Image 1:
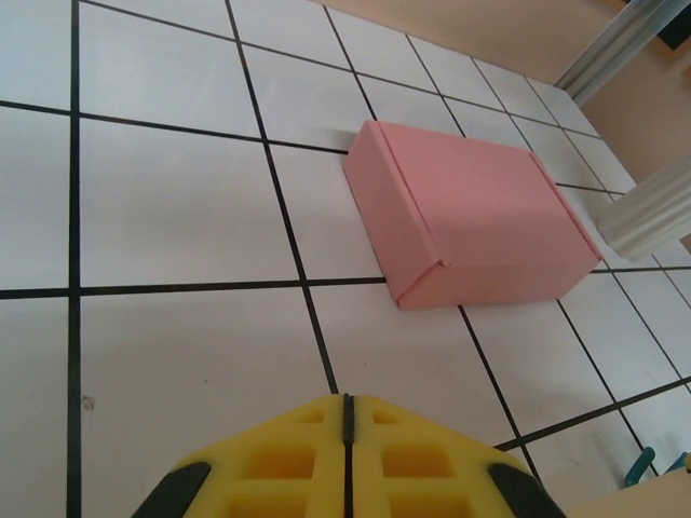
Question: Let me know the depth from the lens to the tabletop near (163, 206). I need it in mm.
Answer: 203 millimeters

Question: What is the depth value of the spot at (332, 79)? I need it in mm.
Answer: 335 millimeters

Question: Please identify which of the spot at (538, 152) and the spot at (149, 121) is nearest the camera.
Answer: the spot at (149, 121)

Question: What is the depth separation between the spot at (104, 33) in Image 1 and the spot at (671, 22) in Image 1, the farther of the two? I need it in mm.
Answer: 305 millimeters

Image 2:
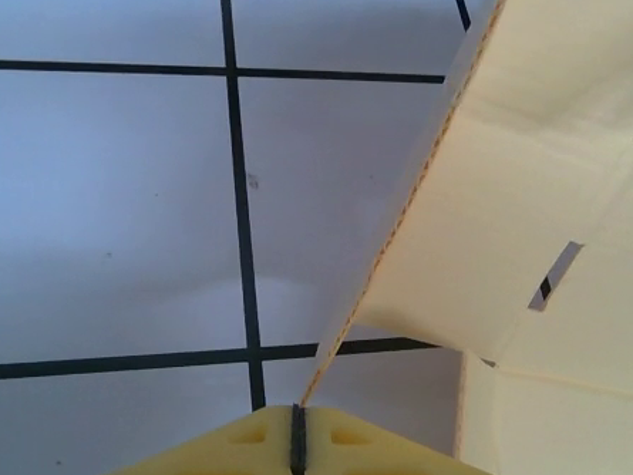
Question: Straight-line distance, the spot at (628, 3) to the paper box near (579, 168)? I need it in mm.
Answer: 33 millimeters

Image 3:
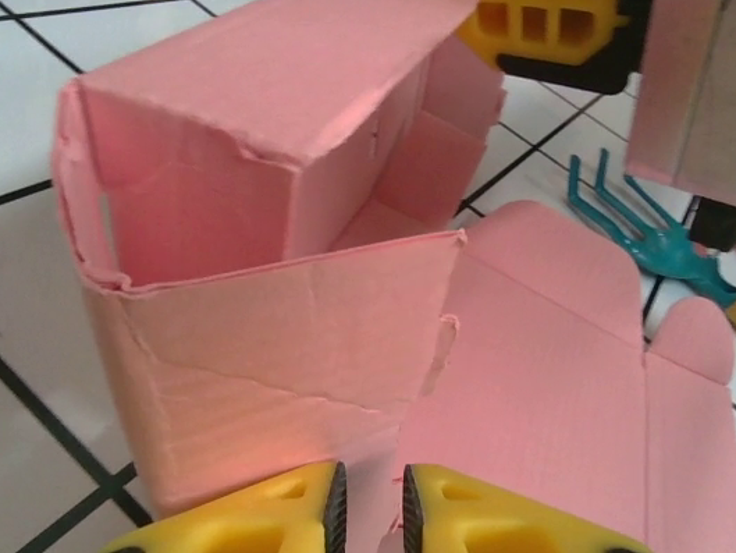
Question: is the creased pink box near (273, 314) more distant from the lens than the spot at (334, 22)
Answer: no

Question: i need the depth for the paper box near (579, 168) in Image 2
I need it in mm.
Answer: 121 millimeters

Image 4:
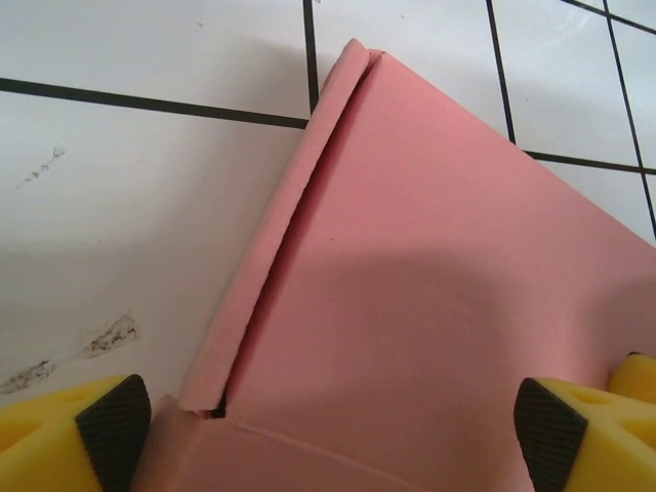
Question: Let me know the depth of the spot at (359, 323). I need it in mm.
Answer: 107 millimeters

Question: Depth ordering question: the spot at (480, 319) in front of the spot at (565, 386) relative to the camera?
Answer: no

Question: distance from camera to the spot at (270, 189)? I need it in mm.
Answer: 136 millimeters

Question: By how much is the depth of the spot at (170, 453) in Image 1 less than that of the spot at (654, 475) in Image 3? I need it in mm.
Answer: 47 millimeters

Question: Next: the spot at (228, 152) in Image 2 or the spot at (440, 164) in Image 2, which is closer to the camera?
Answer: the spot at (440, 164) in Image 2

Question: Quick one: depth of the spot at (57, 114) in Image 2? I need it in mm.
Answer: 176 millimeters

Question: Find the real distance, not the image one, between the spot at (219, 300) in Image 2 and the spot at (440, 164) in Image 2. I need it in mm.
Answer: 79 millimeters

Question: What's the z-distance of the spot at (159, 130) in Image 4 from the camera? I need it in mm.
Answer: 125 millimeters

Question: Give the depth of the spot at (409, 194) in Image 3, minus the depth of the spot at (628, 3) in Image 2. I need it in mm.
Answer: 146 millimeters

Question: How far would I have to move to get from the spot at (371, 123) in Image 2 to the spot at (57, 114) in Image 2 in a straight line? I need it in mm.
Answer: 106 millimeters

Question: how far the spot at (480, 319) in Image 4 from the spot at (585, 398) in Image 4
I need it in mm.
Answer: 36 millimeters

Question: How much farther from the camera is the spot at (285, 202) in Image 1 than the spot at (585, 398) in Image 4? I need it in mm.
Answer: 163 millimeters

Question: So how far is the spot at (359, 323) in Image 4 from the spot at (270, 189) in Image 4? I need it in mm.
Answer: 56 millimeters

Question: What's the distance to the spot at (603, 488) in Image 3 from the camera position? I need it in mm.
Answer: 186 millimeters

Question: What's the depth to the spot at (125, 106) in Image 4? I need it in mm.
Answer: 122 millimeters

